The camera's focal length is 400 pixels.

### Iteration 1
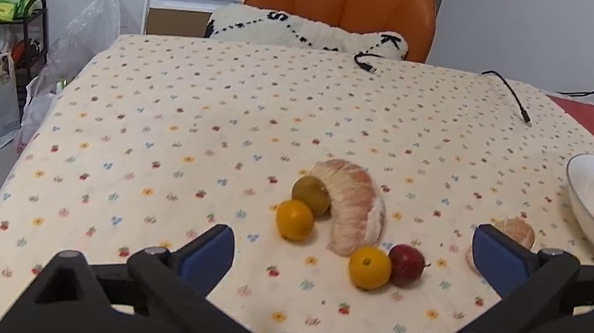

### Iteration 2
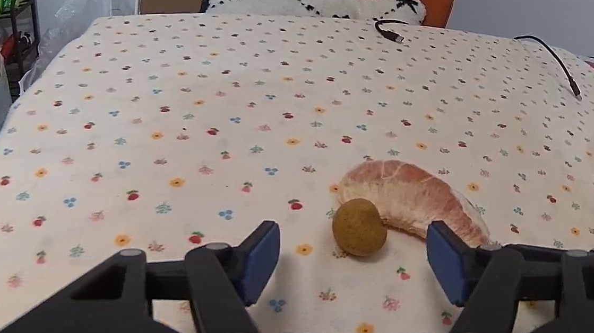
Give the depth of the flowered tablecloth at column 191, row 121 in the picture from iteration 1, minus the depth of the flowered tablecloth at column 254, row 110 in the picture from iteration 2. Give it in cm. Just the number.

5.4

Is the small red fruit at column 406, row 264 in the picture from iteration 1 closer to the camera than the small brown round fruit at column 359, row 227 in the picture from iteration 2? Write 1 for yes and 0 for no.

0

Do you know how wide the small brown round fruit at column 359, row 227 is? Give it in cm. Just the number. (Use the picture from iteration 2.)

2.4

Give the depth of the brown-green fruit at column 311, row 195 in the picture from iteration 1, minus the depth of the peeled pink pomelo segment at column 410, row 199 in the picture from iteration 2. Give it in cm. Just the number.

5.5

